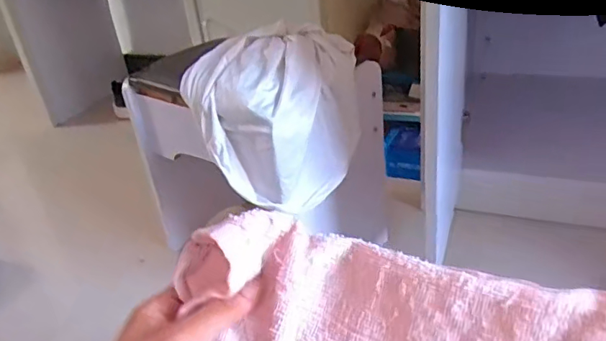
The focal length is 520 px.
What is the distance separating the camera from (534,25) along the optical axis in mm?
1384

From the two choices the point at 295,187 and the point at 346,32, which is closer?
the point at 295,187

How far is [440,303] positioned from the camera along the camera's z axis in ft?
0.808

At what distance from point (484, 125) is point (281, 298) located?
52.12 inches

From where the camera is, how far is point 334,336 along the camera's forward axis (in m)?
0.275

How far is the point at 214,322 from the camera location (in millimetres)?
276

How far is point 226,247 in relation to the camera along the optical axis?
26.4 centimetres

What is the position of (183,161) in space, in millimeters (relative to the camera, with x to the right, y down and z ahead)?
(-228, -17, 1002)

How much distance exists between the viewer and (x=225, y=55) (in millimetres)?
769

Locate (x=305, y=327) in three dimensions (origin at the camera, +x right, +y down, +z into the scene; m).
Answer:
(0.001, 0.085, 0.282)

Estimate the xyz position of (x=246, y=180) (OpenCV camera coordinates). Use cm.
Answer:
(-8.1, 1.5, 75.2)

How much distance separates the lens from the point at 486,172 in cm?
141.4

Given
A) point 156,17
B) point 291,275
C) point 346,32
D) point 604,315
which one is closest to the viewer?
point 604,315

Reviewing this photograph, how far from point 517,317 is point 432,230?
0.469 metres

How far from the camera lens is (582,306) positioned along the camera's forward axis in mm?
223

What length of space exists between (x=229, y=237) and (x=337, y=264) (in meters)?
0.062

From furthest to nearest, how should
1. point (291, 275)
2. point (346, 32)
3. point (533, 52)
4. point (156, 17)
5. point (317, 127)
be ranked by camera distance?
point (156, 17) → point (533, 52) → point (346, 32) → point (317, 127) → point (291, 275)

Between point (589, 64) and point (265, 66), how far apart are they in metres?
1.039

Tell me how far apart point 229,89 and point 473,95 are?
937 millimetres

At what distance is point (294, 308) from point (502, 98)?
1.325 metres

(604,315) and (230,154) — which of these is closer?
(604,315)

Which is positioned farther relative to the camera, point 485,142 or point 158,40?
point 158,40

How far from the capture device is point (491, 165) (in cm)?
144.9
